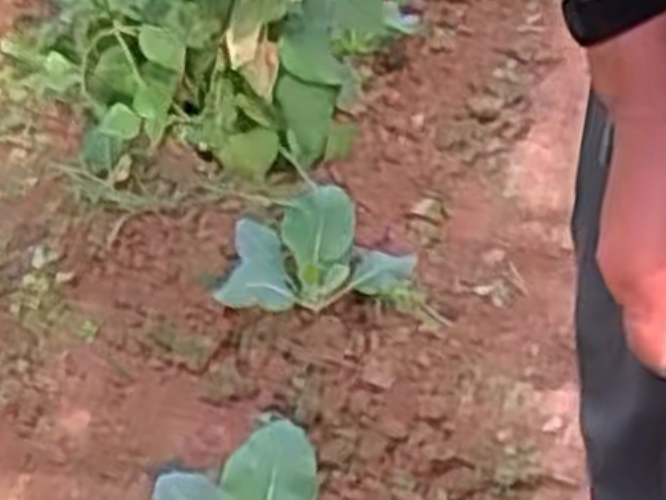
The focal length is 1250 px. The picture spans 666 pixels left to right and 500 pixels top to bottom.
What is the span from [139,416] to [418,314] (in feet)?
1.385

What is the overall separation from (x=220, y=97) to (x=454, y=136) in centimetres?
43.1

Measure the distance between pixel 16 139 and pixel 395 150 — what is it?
65.2 cm

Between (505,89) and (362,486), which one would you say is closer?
(362,486)

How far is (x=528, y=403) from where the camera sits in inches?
62.99

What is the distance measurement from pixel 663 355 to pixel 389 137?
157.1cm

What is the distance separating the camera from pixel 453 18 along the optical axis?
2.442 metres

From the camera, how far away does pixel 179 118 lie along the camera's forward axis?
6.432 ft

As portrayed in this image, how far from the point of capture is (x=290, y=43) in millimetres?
1889

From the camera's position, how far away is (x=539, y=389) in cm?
161.5

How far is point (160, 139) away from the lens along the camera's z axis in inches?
76.53

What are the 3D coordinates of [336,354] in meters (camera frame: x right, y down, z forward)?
(0.005, 0.143, 1.707)

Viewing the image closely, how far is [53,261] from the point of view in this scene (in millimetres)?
1882

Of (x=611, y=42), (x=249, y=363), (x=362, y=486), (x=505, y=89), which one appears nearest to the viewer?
(x=611, y=42)

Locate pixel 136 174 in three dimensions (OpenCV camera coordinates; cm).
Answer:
(-30.8, -11.8, 194.4)

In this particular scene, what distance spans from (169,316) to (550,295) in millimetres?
541

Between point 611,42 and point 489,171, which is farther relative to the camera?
point 489,171

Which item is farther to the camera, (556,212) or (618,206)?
(556,212)

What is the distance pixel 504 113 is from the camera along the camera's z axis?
7.142 ft

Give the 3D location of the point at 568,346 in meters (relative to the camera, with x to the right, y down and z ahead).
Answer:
(0.306, 0.126, 1.628)

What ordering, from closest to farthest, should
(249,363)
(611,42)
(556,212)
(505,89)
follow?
(611,42) → (249,363) → (556,212) → (505,89)

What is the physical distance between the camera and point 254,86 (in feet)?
6.430

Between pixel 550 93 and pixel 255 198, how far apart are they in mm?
576
